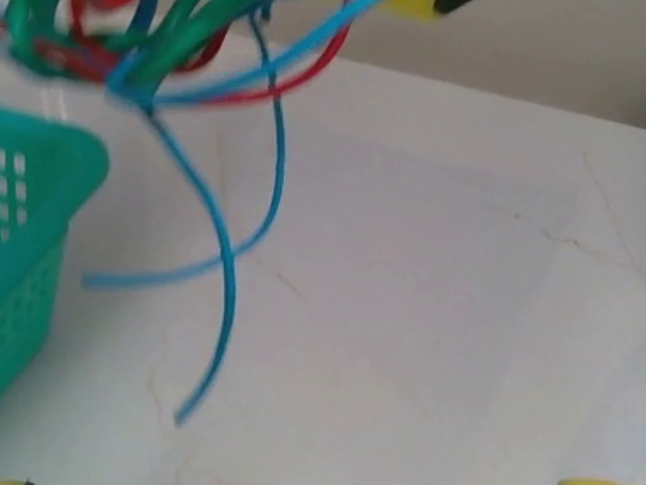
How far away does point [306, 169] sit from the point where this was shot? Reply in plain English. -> From the lens, point [306, 169] is about 485 mm away.
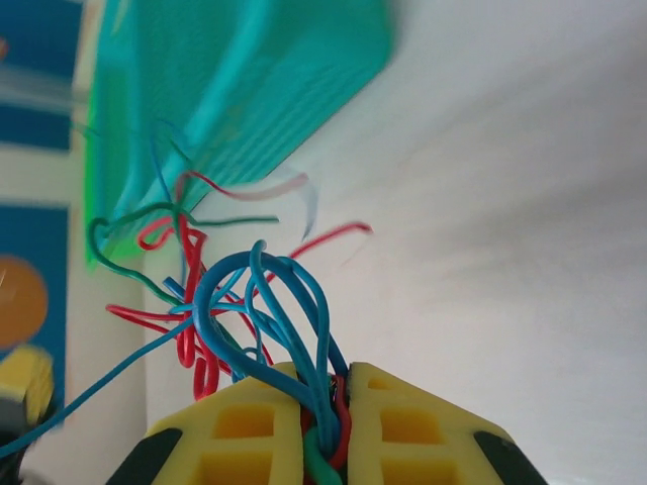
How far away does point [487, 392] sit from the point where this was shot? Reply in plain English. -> From the lens, point [487, 392] is about 181 mm away.
